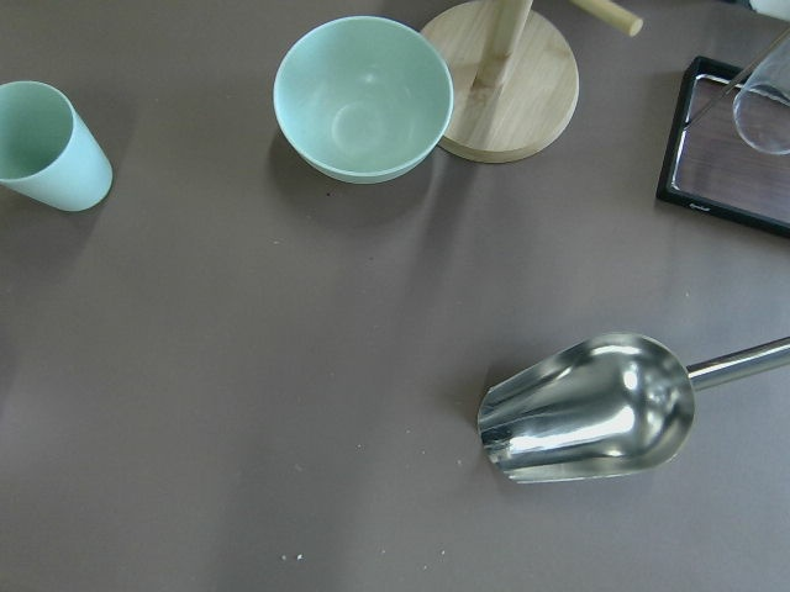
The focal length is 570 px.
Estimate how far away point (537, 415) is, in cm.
41.0
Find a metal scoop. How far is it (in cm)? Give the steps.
Position in the image: (605, 410)
Opposite edges: (629, 333), (641, 469)
Size in pixels = sqrt((641 - 629)^2 + (469 - 333)^2) = 137 px
Actual size ≈ 9.5 cm
Distance = focal length * actual size / size in pixels = 570 * 9.5 / 137 = 39.5 cm
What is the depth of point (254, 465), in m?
0.418
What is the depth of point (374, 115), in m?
0.472
